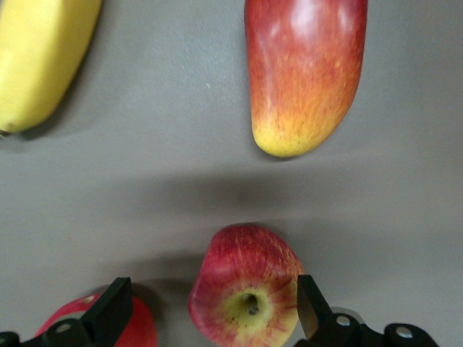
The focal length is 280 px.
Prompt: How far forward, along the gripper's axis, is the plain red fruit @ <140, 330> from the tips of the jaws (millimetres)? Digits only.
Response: 14

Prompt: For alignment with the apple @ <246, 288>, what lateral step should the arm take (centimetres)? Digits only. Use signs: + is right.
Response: 1.7

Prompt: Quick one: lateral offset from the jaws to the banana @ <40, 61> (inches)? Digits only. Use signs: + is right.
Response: -3.8

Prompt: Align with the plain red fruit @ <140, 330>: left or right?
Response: left

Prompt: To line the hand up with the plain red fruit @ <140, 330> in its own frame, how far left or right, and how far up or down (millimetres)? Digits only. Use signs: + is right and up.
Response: (-50, -40)

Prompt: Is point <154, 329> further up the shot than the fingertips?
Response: no

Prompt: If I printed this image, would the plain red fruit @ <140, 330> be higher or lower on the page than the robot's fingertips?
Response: lower

